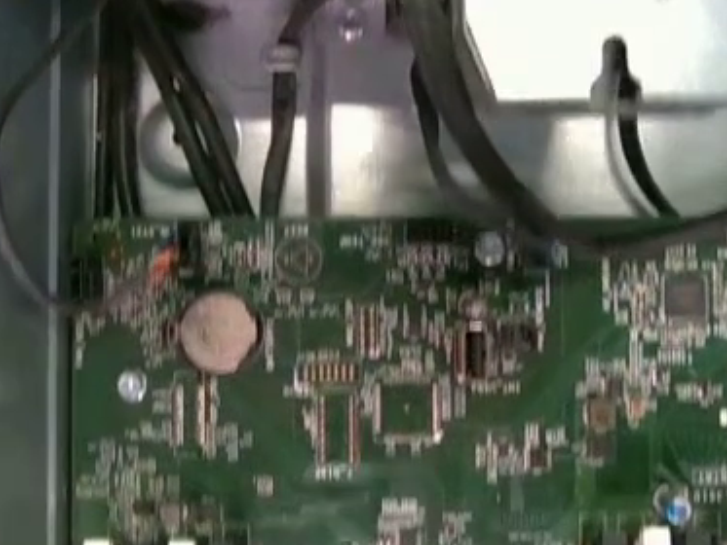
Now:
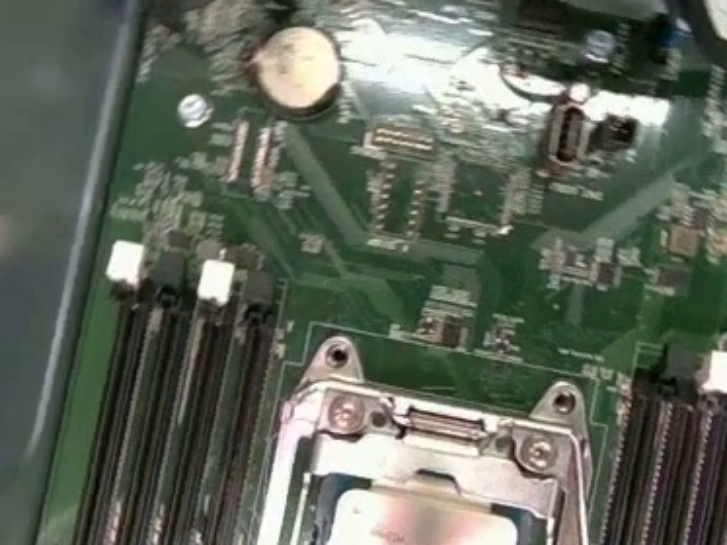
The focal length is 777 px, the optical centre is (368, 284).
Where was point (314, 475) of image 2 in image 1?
out of view
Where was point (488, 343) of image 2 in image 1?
[443, 543]
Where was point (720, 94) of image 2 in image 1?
[611, 268]
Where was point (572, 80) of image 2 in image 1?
[472, 286]
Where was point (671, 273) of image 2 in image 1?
[597, 444]
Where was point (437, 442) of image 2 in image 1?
out of view
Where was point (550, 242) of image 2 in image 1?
[482, 438]
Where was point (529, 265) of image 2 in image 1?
[466, 464]
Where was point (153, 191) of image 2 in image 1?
[110, 467]
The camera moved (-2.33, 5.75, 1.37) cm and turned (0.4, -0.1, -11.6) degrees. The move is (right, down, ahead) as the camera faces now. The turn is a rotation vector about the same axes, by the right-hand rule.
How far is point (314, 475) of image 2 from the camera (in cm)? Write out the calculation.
In image 1: out of view, so can't triangulate
Depth by eye ≈ 18.3 cm
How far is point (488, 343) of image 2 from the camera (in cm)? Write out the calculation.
In image 1: (443, 543)
Lens distortion: small
Corrected for the turn = (443, 543) rotated by (-0.4, 0.1, 11.6) degrees = (390, 559)
Shift in y = 559 - 343 = 216 px
Pixels from centre = 559 - 284 = 275 px
Depth = (focal length × move down - pixels from centre × move ahead) / shift = (777 × 5.75 - 275 × 1.37) / 216 = (4467.75 - 376.75) / 216 = 4091 / 216 = 18.9 cm
